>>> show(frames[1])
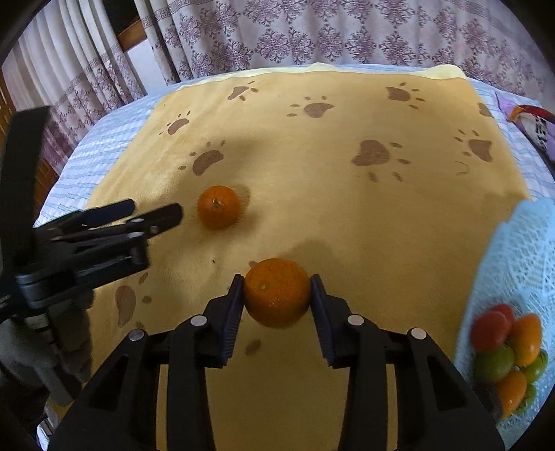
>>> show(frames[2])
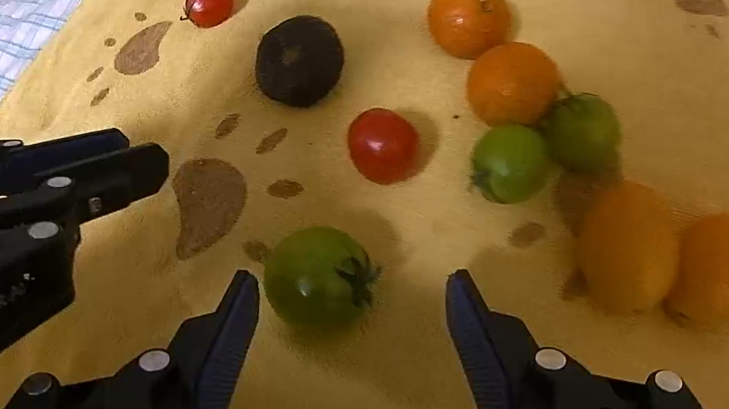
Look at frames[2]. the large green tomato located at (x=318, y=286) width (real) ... 1.4 inches
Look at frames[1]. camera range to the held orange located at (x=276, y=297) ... 3.9 inches
